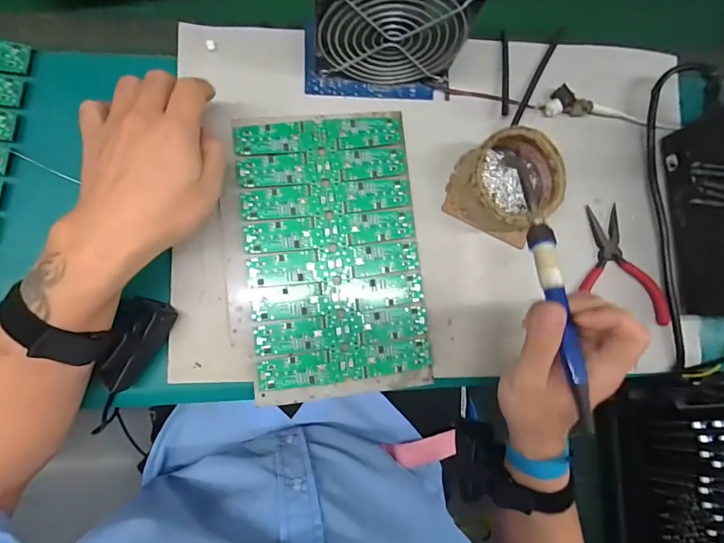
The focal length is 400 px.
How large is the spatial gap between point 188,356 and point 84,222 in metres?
0.14

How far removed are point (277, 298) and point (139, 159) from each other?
0.478 ft

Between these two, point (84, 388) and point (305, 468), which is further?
point (305, 468)

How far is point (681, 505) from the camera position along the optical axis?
0.55 meters

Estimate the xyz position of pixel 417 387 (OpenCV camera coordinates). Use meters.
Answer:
(0.050, 0.104, 0.360)

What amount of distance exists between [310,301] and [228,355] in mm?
83

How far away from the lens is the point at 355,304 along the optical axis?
13.78 inches

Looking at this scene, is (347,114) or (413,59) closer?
(413,59)

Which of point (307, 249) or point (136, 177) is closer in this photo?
point (136, 177)

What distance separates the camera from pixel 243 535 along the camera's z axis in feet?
1.02

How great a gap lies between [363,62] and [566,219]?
24.7 cm

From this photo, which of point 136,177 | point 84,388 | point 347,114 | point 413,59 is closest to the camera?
point 136,177

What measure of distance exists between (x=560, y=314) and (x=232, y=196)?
0.28 m

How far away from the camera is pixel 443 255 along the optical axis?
37.5 centimetres

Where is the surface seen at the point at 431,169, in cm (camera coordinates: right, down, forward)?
(6.6, -9.7, 38.1)

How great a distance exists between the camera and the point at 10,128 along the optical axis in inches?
13.01

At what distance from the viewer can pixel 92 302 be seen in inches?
10.25

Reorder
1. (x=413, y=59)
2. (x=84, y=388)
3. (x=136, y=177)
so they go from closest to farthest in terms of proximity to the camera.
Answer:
(x=136, y=177), (x=84, y=388), (x=413, y=59)

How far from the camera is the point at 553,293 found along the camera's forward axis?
11.34 inches

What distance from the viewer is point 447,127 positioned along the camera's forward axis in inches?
15.13

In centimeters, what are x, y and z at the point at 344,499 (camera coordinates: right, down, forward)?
(-1.5, 19.7, 34.7)

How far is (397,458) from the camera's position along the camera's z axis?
500mm

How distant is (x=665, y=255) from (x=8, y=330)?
1.752ft
